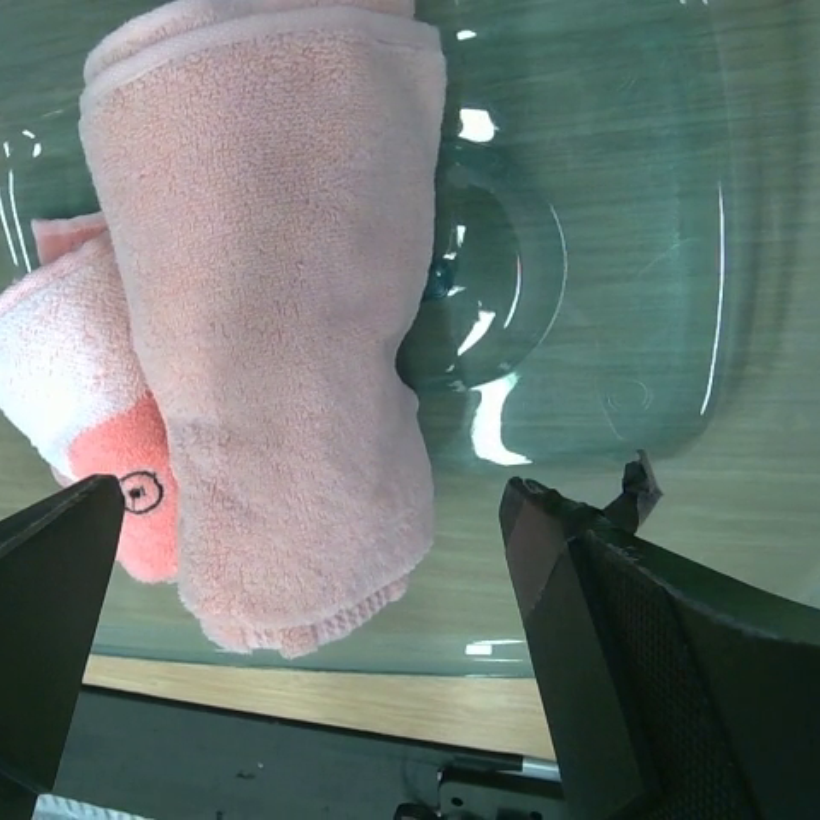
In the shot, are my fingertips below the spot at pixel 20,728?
No.
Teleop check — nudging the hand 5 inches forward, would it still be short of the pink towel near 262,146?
No.
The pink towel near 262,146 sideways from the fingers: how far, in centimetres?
1.3 centimetres to the left.
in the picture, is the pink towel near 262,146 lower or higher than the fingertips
Higher.
